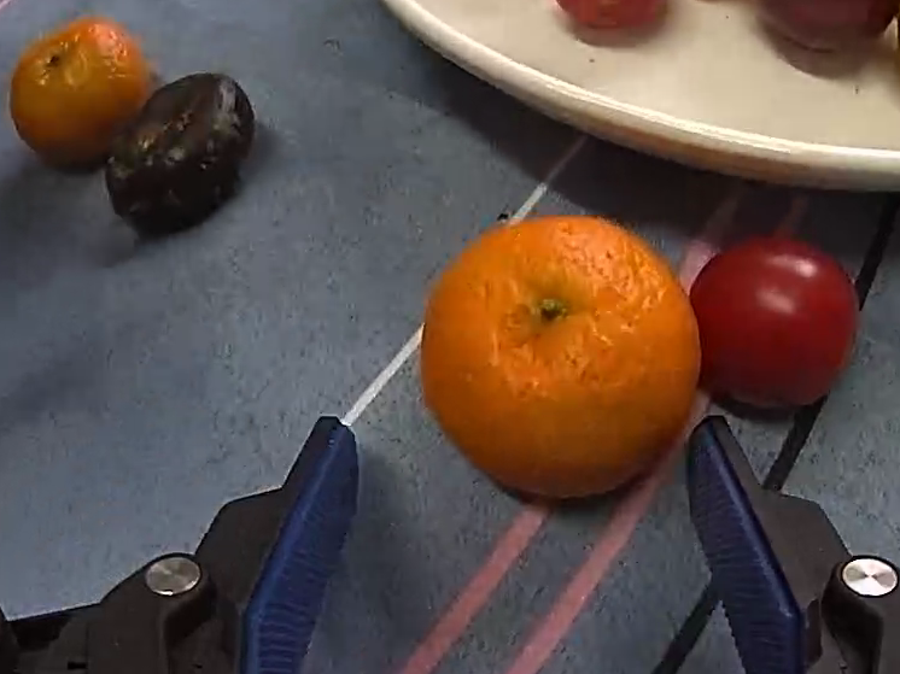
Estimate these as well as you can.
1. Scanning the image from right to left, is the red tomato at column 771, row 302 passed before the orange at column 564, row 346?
yes
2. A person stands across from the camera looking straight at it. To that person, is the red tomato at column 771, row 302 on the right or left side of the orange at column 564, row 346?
left
